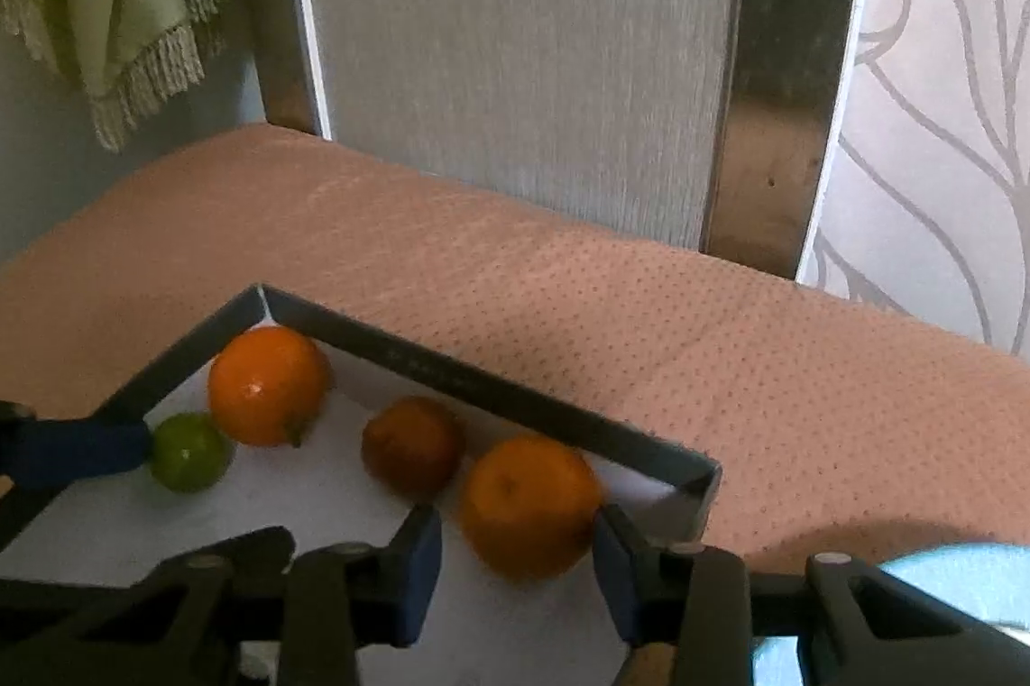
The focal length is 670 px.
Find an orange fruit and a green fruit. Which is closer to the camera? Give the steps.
Orange fruit: pixel (532, 496), depth ≈ 17.1 cm
Green fruit: pixel (191, 455), depth ≈ 19.9 cm
Compare the depths: 17.1 < 19.9
Closer to the camera: orange fruit
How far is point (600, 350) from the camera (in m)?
0.263
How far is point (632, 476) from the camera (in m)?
0.180
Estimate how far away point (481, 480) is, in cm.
17.9
